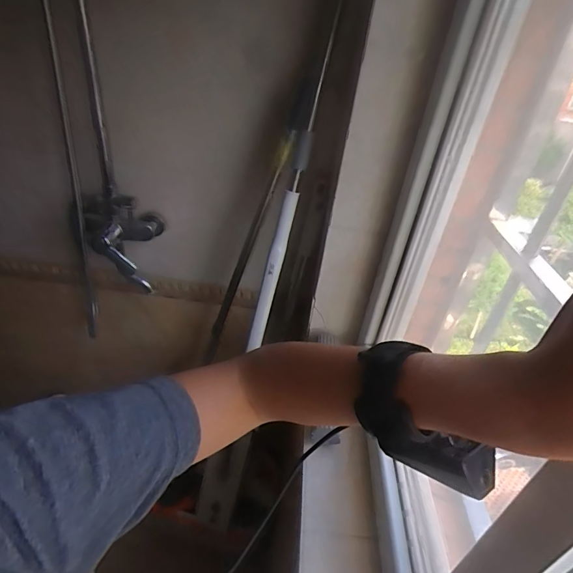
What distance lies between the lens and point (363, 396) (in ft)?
0.768

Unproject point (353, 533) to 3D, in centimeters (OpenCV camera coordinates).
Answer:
(9.9, 36.8, 58.4)

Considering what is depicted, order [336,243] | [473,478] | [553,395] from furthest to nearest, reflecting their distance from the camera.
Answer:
[336,243], [473,478], [553,395]

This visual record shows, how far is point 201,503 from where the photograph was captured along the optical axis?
3.721 feet

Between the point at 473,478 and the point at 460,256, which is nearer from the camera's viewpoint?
the point at 473,478

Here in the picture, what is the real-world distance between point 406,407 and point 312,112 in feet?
1.972

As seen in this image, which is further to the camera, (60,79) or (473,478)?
(60,79)

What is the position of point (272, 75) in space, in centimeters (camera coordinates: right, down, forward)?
(-3.3, -49.8, 92.6)

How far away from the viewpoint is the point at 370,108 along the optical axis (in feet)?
2.038

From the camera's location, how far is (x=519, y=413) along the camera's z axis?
171mm

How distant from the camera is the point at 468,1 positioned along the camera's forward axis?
0.488m

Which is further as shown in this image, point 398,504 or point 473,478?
point 398,504

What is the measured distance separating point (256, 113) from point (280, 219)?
1.410 feet

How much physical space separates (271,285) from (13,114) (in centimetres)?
69.2

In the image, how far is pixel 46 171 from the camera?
2.981 feet

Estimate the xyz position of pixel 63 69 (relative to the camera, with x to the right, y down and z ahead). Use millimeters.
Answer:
(-478, -466, 841)

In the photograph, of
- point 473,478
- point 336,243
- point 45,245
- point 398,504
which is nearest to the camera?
point 473,478

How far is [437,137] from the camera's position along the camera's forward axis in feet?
1.901

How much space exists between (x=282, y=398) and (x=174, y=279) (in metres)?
0.834

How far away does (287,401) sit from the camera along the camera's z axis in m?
0.292

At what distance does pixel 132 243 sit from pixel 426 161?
715mm

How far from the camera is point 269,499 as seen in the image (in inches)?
44.29

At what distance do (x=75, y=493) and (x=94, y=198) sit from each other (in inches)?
31.94
